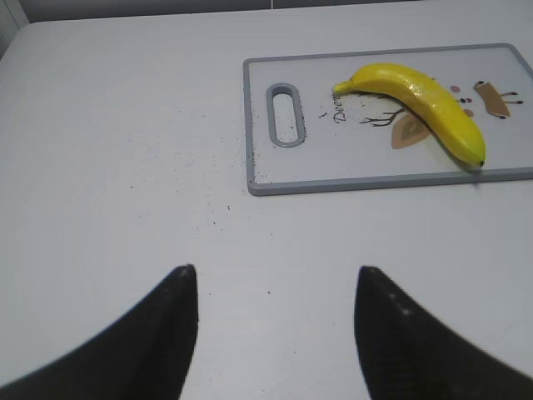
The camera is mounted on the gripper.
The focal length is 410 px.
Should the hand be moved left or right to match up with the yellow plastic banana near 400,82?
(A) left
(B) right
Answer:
(B)
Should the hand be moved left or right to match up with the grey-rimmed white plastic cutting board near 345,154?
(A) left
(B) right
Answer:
(B)
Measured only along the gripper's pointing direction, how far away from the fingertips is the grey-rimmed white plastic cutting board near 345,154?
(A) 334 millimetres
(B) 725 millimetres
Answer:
(A)
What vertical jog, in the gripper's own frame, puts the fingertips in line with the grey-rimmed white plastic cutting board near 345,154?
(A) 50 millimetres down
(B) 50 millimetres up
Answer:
(A)
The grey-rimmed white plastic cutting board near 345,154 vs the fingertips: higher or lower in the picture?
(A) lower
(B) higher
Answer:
(B)
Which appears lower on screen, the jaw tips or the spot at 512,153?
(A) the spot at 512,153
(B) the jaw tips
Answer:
(B)
